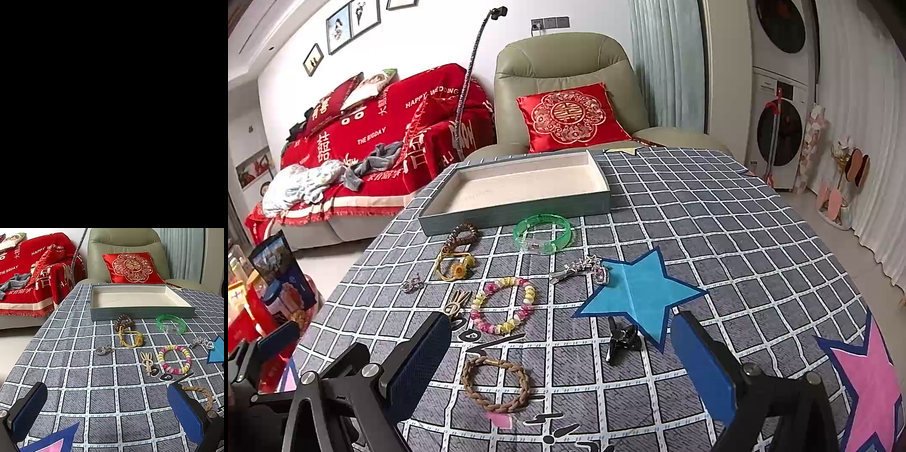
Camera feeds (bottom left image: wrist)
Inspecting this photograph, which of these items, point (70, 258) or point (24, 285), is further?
point (70, 258)

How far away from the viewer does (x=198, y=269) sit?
38.67 inches

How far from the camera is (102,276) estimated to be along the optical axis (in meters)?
1.137

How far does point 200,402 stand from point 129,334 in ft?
0.636

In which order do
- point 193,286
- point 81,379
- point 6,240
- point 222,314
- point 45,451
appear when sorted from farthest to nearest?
point 6,240 > point 193,286 > point 222,314 > point 81,379 > point 45,451

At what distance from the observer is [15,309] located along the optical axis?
957 millimetres

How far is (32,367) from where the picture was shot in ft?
0.740

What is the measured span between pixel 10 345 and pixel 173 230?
2007 mm

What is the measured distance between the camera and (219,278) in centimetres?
100.6

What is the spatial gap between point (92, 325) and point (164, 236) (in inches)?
65.00

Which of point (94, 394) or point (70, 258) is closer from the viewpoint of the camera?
point (94, 394)

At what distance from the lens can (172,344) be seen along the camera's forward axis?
0.275 metres

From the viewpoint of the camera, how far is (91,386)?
0.200 meters

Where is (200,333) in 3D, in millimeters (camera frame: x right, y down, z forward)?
(218, -17, 306)

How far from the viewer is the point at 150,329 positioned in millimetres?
318

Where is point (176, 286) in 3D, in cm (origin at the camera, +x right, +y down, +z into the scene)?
(44.7, -37.5, 87.5)

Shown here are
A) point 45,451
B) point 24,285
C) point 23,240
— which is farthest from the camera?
point 23,240

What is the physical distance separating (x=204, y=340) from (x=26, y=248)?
1.858 m

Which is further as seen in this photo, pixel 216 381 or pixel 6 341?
pixel 6 341

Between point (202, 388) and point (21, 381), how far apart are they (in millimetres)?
291

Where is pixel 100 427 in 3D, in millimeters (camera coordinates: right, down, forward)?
(-14, 105, 149)

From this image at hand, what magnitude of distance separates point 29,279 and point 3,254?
831 mm

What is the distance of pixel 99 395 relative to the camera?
0.187m
